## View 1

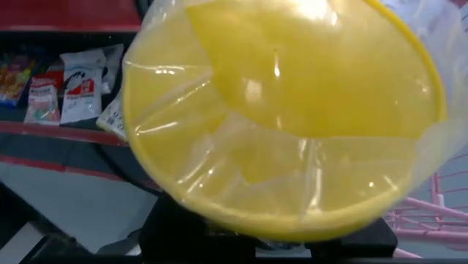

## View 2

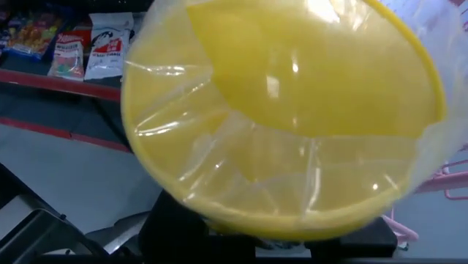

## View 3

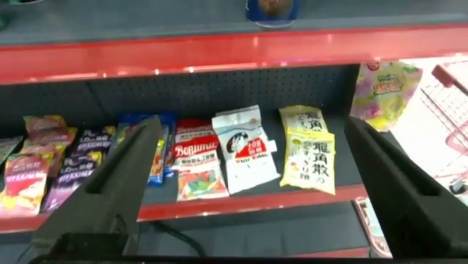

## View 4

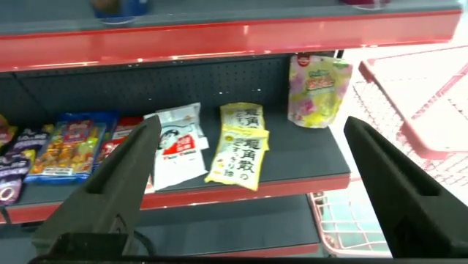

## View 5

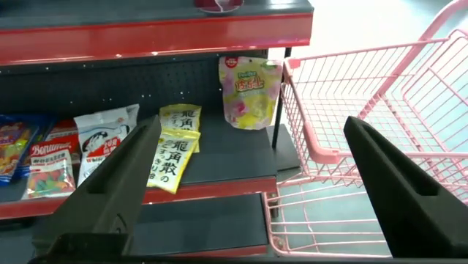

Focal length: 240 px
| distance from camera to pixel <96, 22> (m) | 0.28 |
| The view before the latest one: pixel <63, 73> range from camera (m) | 0.66 |
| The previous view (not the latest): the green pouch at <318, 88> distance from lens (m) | 0.67 |
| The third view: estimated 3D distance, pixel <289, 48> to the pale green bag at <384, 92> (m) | 0.52 |
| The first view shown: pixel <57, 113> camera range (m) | 0.72 |
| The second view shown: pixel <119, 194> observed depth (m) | 1.16 |
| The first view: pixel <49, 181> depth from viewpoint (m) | 1.29 |
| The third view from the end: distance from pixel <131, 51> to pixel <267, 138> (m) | 0.50 |
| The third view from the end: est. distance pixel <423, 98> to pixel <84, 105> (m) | 1.00 |
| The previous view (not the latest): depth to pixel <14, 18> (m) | 0.29 |
